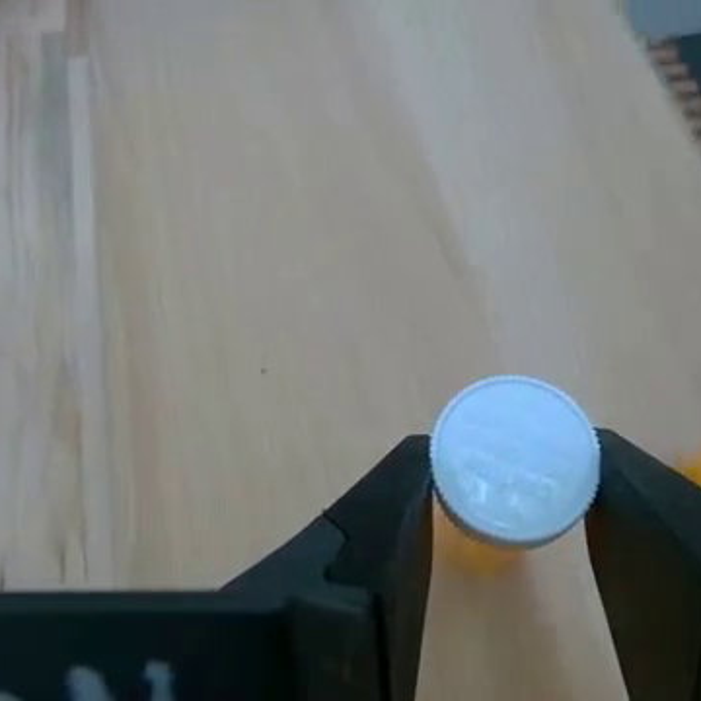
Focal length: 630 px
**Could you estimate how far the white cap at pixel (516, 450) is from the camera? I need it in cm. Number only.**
9.3

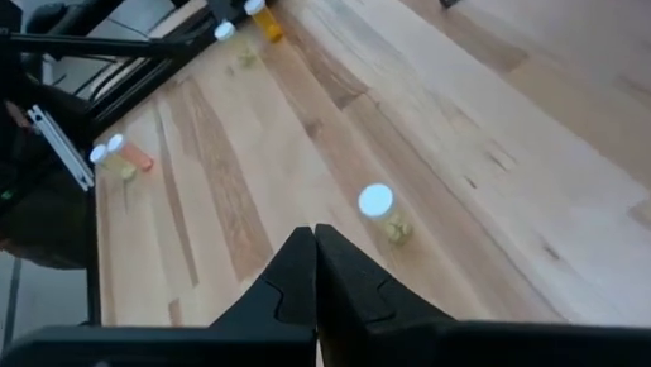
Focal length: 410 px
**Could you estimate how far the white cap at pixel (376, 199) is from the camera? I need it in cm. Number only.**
30.1

